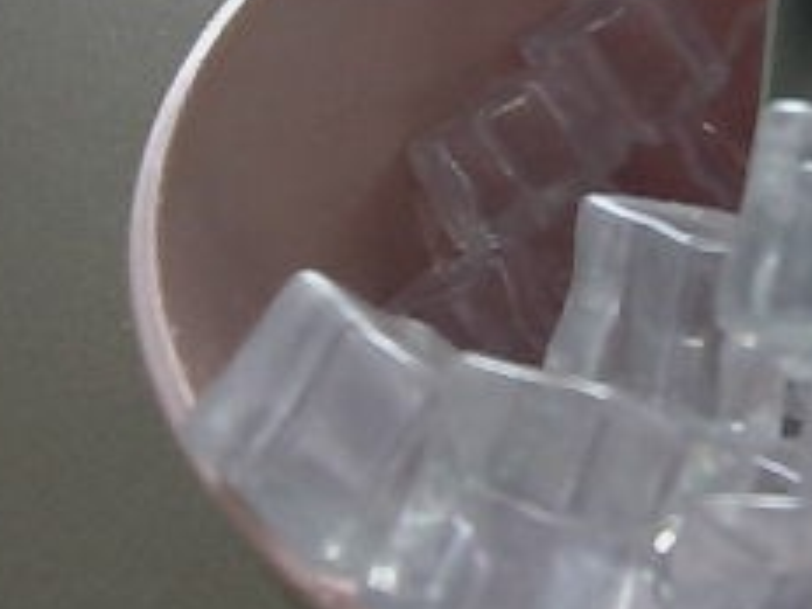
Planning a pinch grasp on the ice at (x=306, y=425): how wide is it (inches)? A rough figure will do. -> 1 in
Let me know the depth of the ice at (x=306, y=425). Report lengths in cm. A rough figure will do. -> 17 cm
